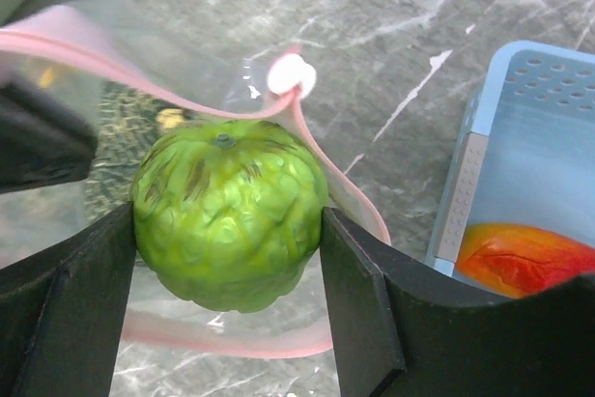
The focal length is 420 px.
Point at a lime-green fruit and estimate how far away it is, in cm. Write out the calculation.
Position in the image: (230, 186)
Edges: (134, 216), (320, 216)
Size in pixels = 320 − 134 = 186 px
Actual size ≈ 6.0 cm
Distance from the camera = focal length × actual size / size in pixels = 420 × 6.0 / 186 = 13.5 cm
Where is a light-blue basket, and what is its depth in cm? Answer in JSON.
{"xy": [549, 172], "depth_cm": 32.0}
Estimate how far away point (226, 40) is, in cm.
37.7
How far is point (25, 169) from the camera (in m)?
0.10
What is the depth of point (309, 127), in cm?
35.5
